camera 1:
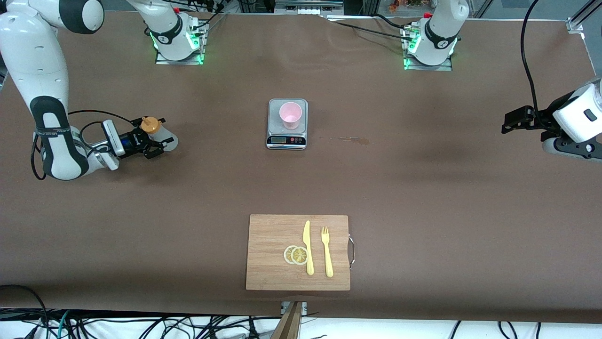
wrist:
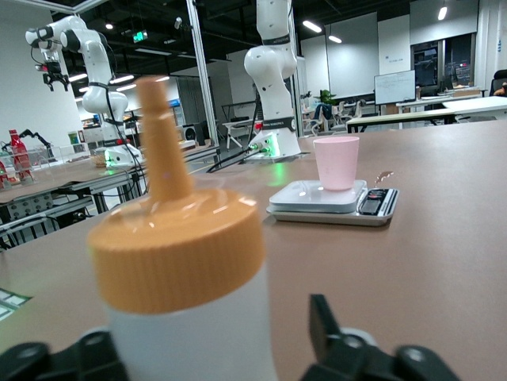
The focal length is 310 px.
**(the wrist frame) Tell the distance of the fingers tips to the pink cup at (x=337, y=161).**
380 mm

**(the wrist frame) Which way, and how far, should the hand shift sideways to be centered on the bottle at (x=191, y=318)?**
left: 7 mm

